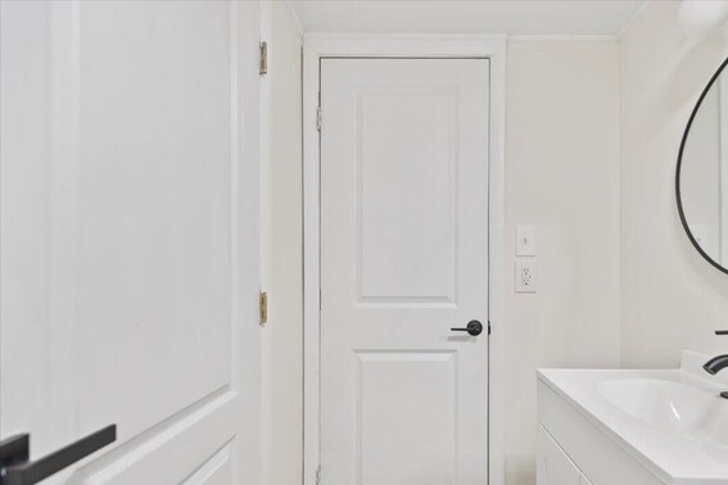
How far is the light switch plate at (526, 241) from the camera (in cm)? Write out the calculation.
Edge pixels: (525, 225), (525, 256)
True size ~ 12.9 cm
Size in the image = 256 - 225 = 31 px
Focal length ~ 500 px
Distance = focal length * true size / size in the image = 500 * 12.9 / 31 = 208.1 cm
